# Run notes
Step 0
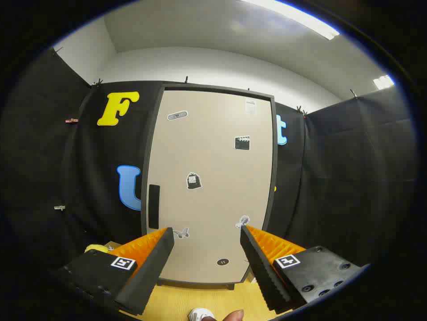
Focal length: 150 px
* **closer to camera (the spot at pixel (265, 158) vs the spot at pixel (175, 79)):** spot at pixel (265, 158)
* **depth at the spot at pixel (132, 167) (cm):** 74.7
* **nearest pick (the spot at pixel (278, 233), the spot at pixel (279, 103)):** spot at pixel (278, 233)
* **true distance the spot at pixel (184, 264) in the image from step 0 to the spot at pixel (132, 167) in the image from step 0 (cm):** 64.4
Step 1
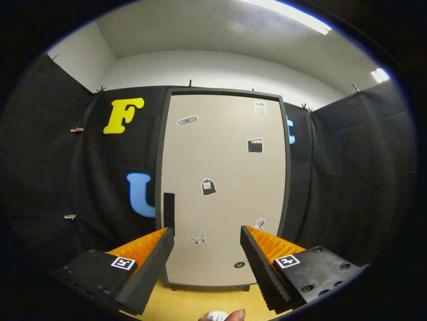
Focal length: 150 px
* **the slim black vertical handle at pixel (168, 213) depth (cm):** 36.5
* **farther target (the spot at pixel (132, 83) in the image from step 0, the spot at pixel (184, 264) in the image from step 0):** spot at pixel (132, 83) in the image from step 0
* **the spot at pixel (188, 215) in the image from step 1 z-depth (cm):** 36.8
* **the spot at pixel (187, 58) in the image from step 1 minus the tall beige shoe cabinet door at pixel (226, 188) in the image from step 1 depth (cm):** 66.8
